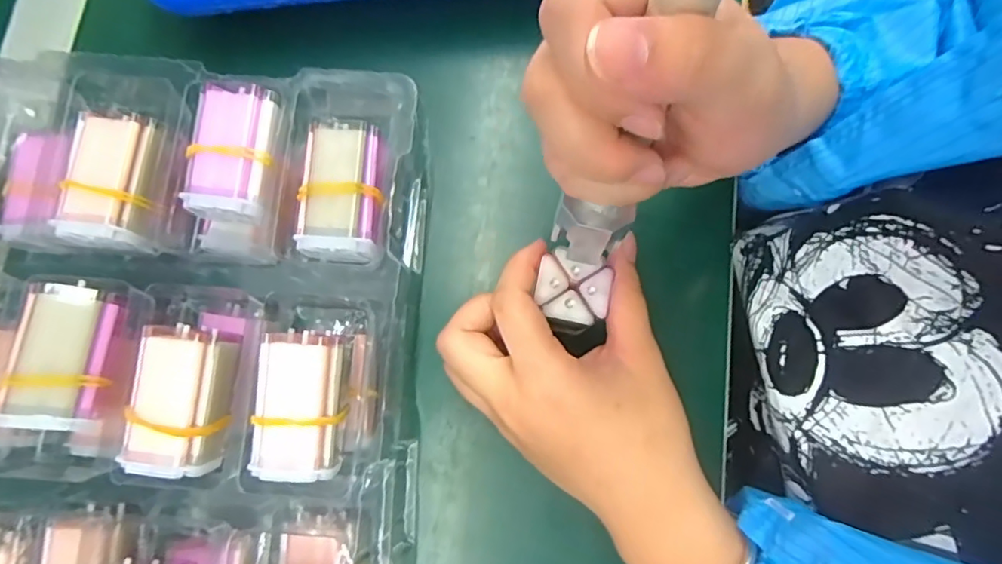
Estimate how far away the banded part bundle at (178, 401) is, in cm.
23.6
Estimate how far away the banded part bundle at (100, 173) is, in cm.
26.1
